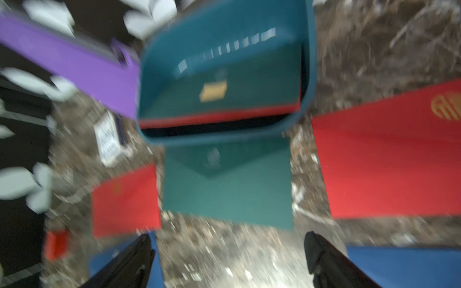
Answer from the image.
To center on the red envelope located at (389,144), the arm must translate right.
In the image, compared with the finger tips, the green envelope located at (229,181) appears higher.
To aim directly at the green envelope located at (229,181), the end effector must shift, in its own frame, down.
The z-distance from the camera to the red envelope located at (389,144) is 16.4 centimeters.
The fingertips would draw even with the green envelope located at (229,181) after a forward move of 13.1 centimeters.
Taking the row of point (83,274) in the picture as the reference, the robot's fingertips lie above it.
